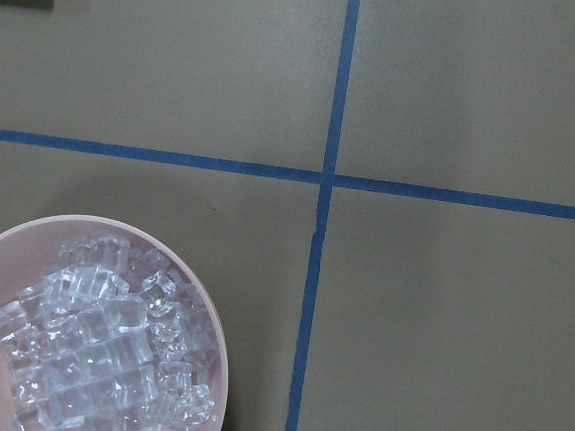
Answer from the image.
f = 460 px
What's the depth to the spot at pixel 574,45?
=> Measured from the camera, the spot at pixel 574,45 is 37.6cm away.
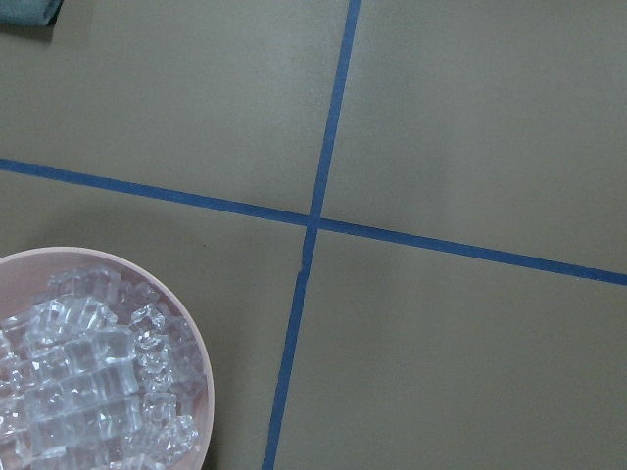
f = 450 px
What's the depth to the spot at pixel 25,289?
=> Measured from the camera, the spot at pixel 25,289 is 33.1cm away.
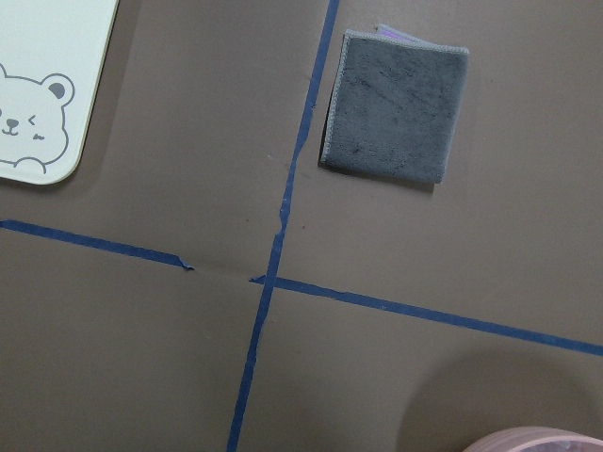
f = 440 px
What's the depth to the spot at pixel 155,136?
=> Measured from the camera, the spot at pixel 155,136 is 42.6cm away.
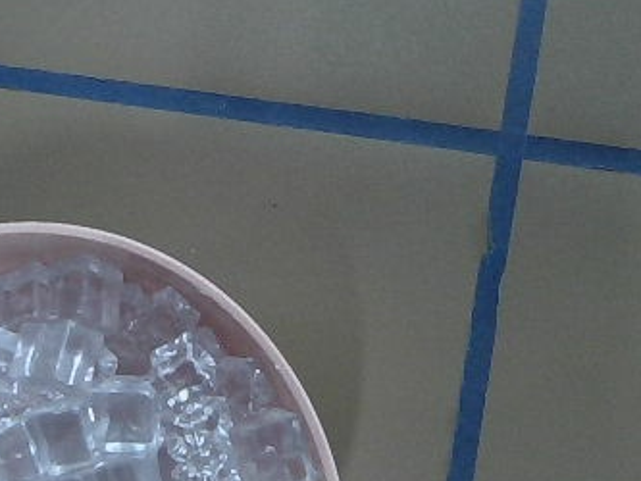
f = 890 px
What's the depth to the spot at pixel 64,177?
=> Measured from the camera, the spot at pixel 64,177 is 37.4cm away.
